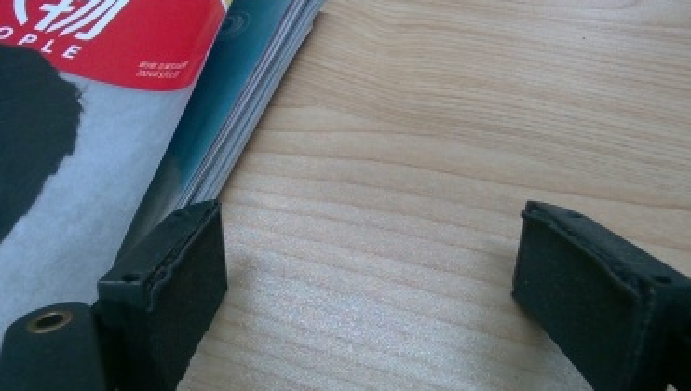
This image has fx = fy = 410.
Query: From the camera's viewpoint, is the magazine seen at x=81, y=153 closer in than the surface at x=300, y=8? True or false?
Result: true
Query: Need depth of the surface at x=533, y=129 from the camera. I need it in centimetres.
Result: That's 13.3cm.
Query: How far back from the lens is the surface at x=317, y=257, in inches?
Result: The depth is 4.3in.
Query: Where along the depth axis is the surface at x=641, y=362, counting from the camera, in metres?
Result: I'd estimate 0.062m.
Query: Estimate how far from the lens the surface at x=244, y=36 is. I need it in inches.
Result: Around 5.4in.
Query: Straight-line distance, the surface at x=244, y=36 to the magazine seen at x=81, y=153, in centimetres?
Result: Around 6.4cm.
